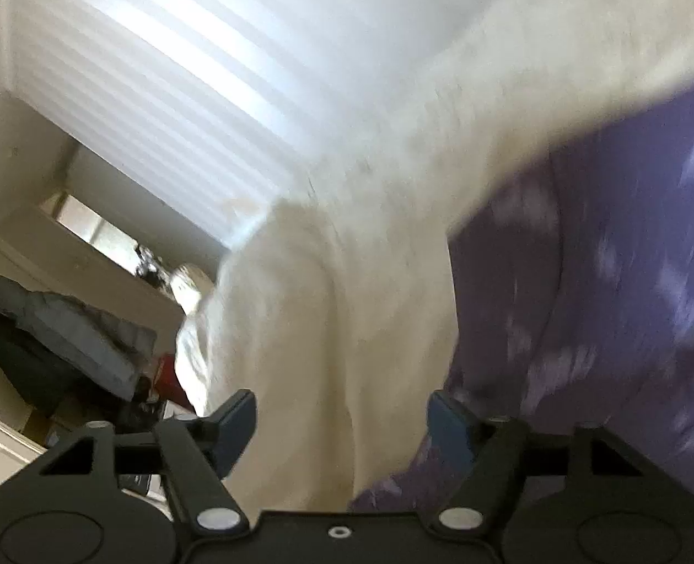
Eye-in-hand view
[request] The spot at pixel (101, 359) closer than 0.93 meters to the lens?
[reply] No
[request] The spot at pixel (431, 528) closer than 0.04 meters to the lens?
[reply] No
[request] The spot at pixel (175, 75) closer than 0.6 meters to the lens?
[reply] No
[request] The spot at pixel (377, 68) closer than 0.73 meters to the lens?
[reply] No
